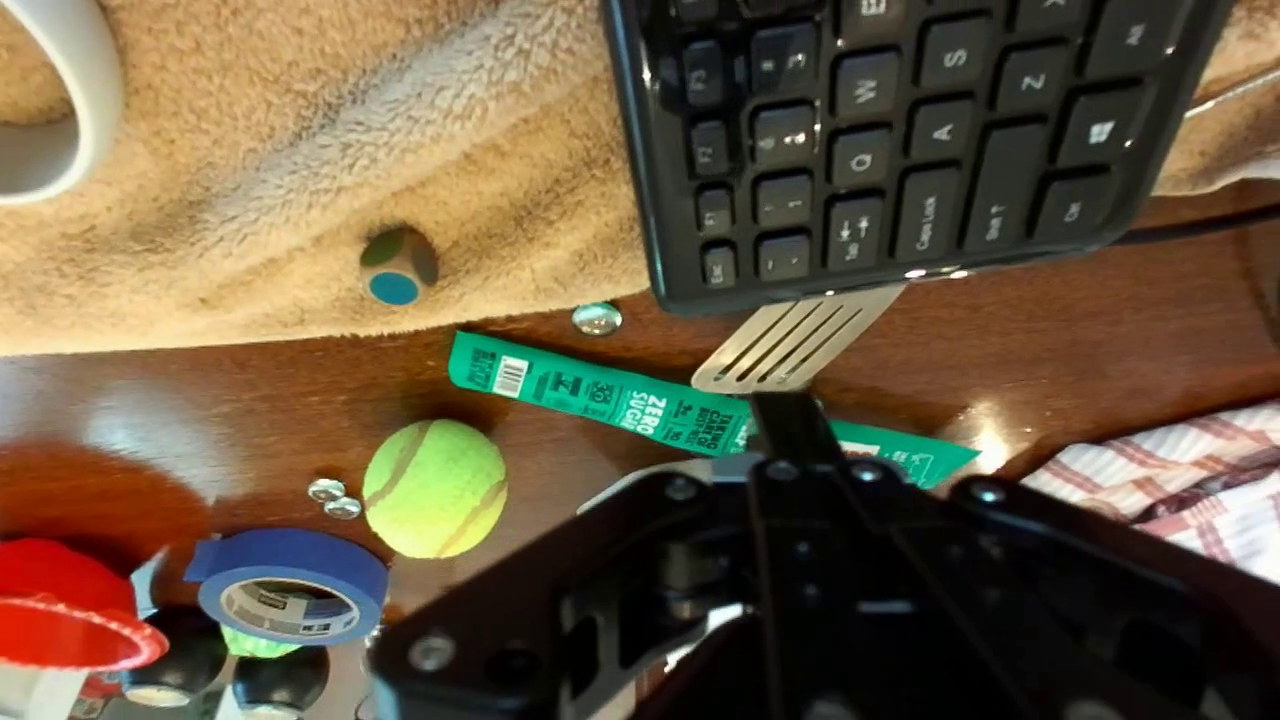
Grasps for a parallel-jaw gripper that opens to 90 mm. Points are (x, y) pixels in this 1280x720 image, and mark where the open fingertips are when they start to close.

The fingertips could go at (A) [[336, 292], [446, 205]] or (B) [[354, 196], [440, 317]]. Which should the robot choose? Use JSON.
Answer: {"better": "A", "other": "blocked"}

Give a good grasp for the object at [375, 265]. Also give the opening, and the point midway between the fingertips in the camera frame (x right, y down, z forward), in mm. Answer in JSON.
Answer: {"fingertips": [[343, 280], [458, 237]], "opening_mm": 48, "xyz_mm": [-84, -35, 250]}

